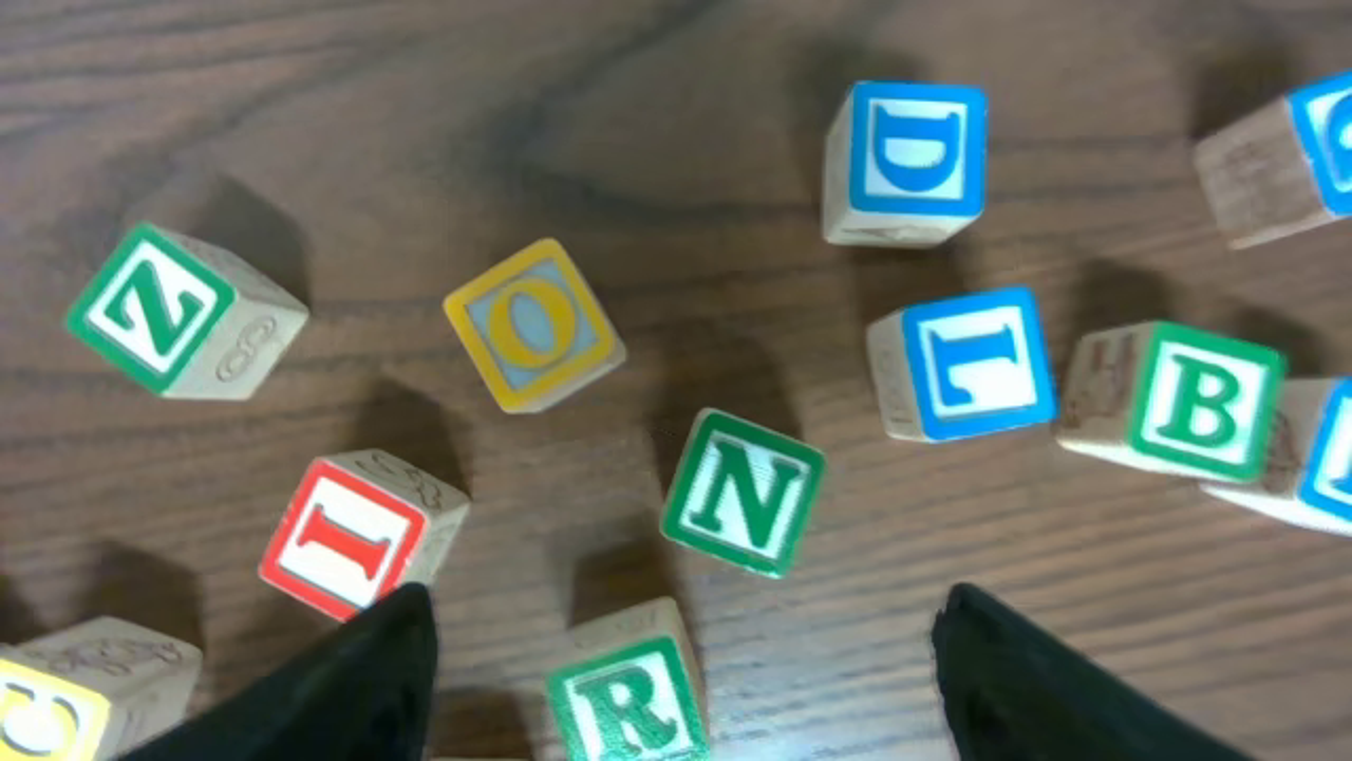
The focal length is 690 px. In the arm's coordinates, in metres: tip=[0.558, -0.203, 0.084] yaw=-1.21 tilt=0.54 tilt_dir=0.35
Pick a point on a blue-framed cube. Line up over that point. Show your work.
Blue-framed cube: at (964, 383)
Where the gripper would land: (674, 537)
Offset right in the picture ≈ 0.063 m
Offset up in the picture ≈ 0.038 m
Picture right, in the arm's axes = (cos(yaw), sin(yaw)) = (cos(-1.21), sin(-1.21)) = (0.353, -0.936)
Picture up, in the arm's axes = (-sin(yaw), cos(yaw)) = (0.936, 0.353)
Move = offset right · picture right + offset up · picture up = 0.063 · (0.353, -0.936) + 0.038 · (0.936, 0.353) = (0.058, -0.046) m
Goal = tip + move = (0.558, -0.203) + (0.058, -0.046) = (0.616, -0.249) m
Distance to move = √(0.058² + (-0.046)²) = 0.074 m
Already lined up (within 0.02 m)? 0.074 ≥ 0.02, so no
